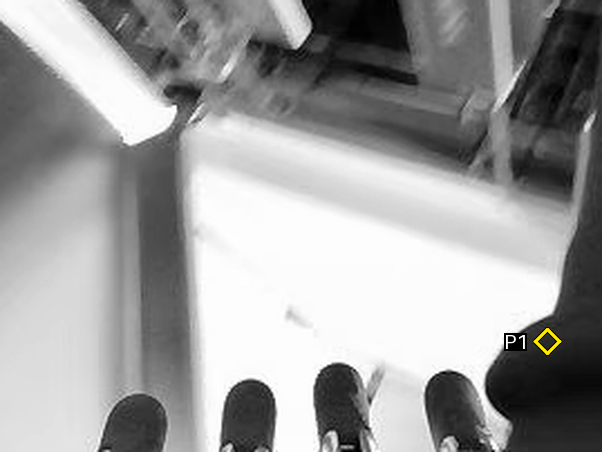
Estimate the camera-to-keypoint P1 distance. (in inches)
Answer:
Roughly 2.5 in.
